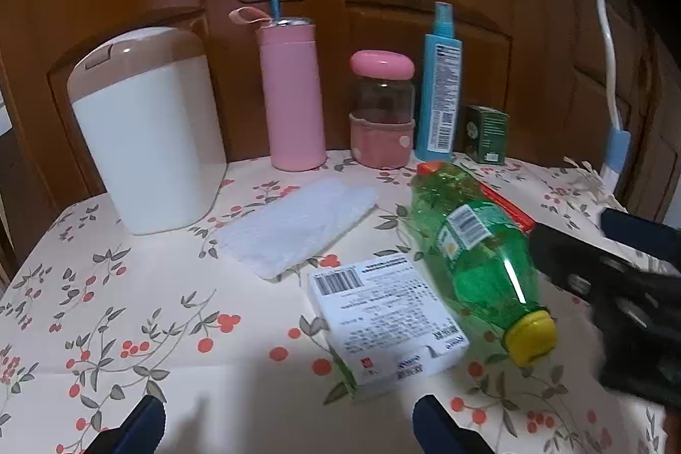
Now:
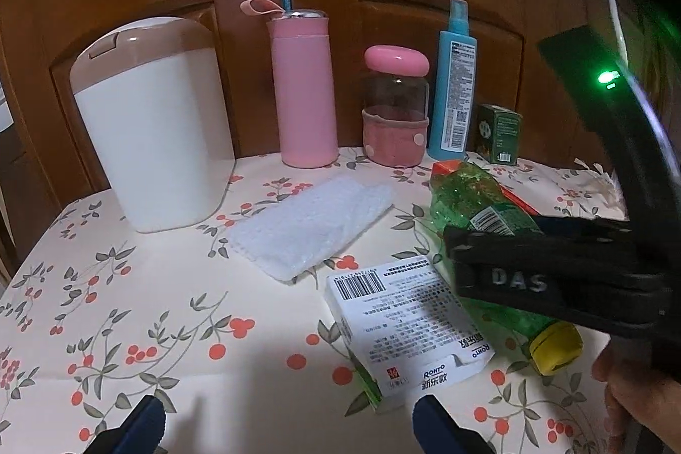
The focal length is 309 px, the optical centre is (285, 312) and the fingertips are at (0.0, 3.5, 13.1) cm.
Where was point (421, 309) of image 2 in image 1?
[396, 303]
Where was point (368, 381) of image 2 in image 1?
[345, 372]
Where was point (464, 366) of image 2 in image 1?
[439, 357]
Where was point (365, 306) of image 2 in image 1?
[343, 300]
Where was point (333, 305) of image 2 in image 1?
[314, 301]
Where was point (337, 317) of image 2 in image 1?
[318, 312]
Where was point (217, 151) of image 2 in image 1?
[209, 156]
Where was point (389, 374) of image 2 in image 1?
[363, 364]
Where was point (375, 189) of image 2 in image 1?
[359, 190]
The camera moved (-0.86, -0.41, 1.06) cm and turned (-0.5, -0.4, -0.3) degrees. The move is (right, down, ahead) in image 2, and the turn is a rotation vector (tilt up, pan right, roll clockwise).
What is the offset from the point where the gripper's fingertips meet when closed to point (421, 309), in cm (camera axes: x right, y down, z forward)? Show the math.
In image 1: (396, 303)
Lens distortion: too large to triangulate
Depth ~ 15.1 cm
Right of the camera ~ 7.1 cm
Down from the camera ~ -0.2 cm
Offset = (right, down, depth) - fingertips = (7.1, -0.2, 15.1) - (0.0, 3.5, 13.1) = (7.1, -3.7, 2.0) cm
Between the fingers? no
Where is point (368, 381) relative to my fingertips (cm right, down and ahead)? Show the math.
In image 1: (345, 372)
Lens distortion: too large to triangulate
Depth ~ 13.6 cm
Right of the camera ~ 3.8 cm
Down from the camera ~ 3.2 cm
Offset = (right, down, depth) - fingertips = (3.8, 3.2, 13.6) - (0.0, 3.5, 13.1) = (3.8, -0.3, 0.5) cm
Between the fingers? maybe
